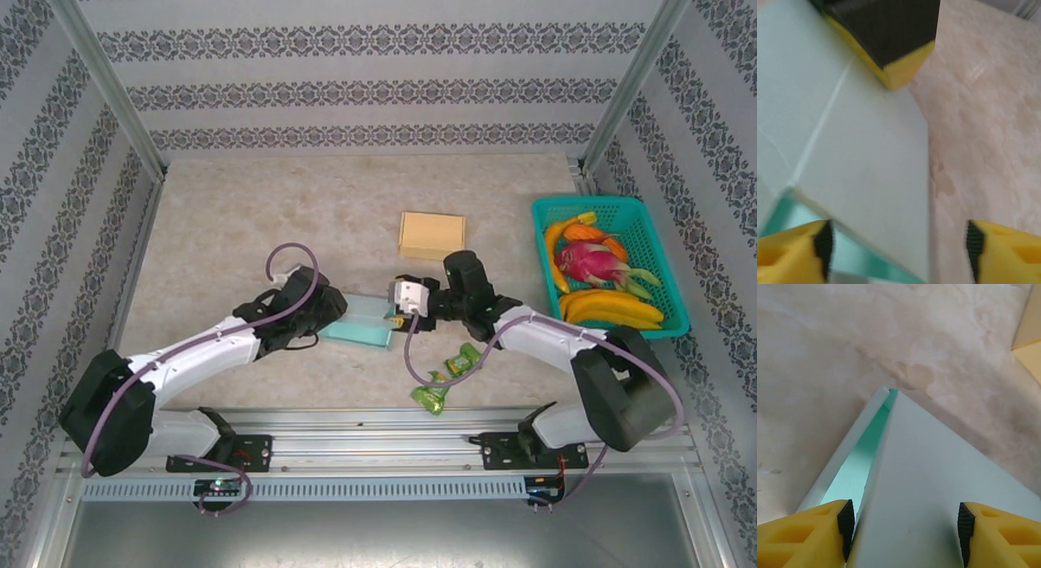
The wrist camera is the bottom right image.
Looking at the spot at (959,454) and the spot at (886,457), the camera sits closer to the spot at (886,457).
From the look of it, the spot at (1002,329) is 10.3 inches from the camera.
A string stretched from the spot at (840,432) to the spot at (763,491) would measure 2.4 inches.
Relative to the camera, the spot at (936,491) sits at a depth of 4.2 inches.
In camera coordinates, the spot at (763,491) has a depth of 5.6 inches.
The spot at (892,558) sits 2.9 inches from the camera.
The distance between the lens and the spot at (840,432) is 6.6 inches.
